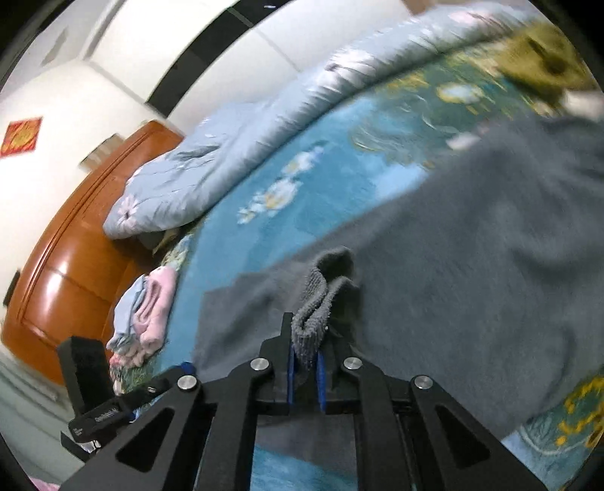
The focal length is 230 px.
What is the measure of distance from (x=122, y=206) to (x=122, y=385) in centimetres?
70.5

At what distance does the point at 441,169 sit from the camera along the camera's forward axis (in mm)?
131

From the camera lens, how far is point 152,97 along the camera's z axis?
1315mm

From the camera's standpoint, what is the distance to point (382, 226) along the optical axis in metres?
0.166

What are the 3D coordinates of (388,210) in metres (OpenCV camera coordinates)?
(0.067, -0.038, 0.167)

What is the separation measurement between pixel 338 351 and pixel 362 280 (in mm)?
82

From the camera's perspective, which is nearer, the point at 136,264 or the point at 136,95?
the point at 136,264

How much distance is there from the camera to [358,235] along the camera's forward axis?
0.185 meters

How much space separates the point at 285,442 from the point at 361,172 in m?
0.305

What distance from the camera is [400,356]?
0.121 meters

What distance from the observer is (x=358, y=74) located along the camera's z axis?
0.393 m

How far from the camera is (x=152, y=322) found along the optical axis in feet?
1.458

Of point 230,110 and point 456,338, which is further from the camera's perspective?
point 230,110

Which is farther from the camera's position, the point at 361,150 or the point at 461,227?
the point at 361,150

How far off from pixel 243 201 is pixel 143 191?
0.579 metres

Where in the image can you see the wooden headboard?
(76, 249)

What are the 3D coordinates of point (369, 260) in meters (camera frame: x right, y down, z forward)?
(0.051, 0.001, 0.167)

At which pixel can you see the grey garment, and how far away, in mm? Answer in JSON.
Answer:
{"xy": [453, 272], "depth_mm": 115}

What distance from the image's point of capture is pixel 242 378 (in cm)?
7.2
